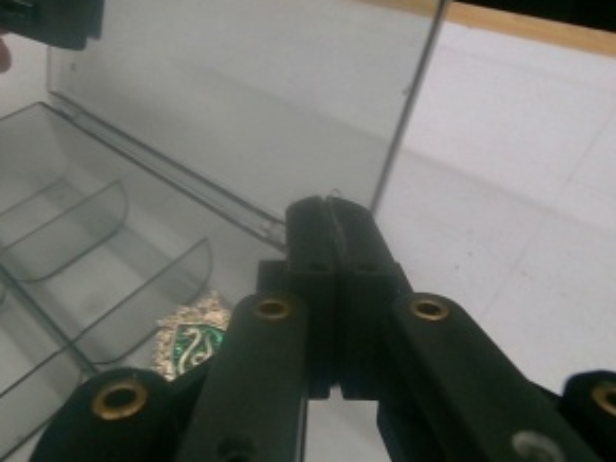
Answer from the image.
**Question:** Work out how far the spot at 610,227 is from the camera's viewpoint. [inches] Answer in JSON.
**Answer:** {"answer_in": 8.3}

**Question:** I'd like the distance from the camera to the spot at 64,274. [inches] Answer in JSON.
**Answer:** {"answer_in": 7.7}

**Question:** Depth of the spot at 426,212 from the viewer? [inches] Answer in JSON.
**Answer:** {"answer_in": 8.7}

